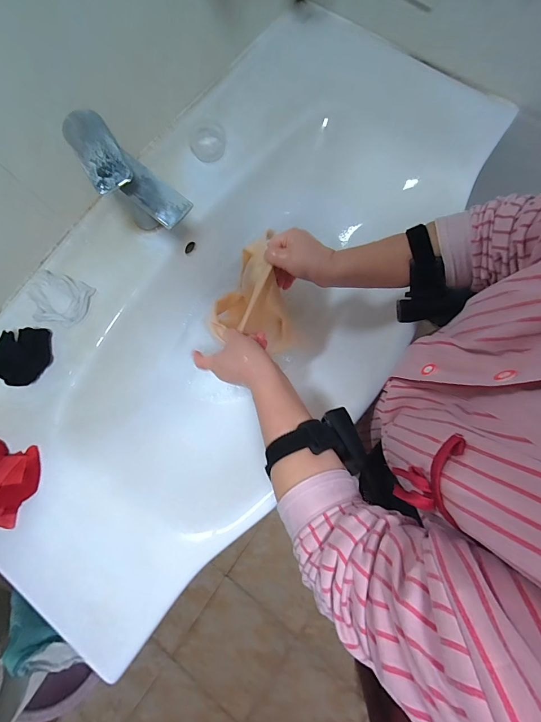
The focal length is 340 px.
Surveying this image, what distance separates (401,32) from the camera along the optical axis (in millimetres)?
525

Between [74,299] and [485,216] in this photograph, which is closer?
[485,216]

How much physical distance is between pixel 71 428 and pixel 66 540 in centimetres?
14.3

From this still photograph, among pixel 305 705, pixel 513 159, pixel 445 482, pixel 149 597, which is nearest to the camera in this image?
pixel 445 482

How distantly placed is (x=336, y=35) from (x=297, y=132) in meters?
0.188

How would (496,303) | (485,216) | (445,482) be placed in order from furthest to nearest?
(485,216) → (496,303) → (445,482)

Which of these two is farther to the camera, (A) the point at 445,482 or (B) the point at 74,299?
(B) the point at 74,299

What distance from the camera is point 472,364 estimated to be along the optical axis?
287mm

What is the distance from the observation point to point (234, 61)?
1.793ft

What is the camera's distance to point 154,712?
128.8cm

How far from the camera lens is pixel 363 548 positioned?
25.7cm

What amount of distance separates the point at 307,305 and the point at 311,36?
468 millimetres

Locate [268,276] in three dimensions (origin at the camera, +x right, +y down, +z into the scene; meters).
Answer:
(-0.003, -0.117, 0.442)

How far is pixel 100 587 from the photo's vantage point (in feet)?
1.487

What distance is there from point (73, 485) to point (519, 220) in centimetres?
61.0

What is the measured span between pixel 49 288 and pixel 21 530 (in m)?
0.320

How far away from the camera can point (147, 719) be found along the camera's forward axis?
1.297 m

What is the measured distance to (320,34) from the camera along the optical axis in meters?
0.544

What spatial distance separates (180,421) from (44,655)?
32.3 centimetres

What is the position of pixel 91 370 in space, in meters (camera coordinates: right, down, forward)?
(-0.273, 0.009, 0.520)

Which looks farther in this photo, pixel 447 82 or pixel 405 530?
pixel 447 82

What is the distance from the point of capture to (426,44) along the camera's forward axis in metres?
0.517

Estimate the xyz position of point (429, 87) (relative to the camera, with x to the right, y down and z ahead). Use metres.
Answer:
(0.274, -0.476, 0.544)
